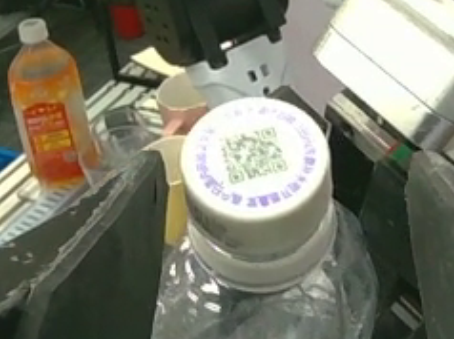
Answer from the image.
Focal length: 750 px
Set the gripper width for the white cap located at [254, 159]: how wide is it?
Answer:
1.1 inches.
open gripper how much for the bottle located at [42, 79]?
Answer:
3.2 inches.
Which is bigger, really: the bottle located at [42, 79] or the white cap located at [254, 159]?
Answer:
The bottle.
Check which of the bottle located at [42, 79] and the white cap located at [254, 159] is farther from the camera.
Answer:
The bottle.
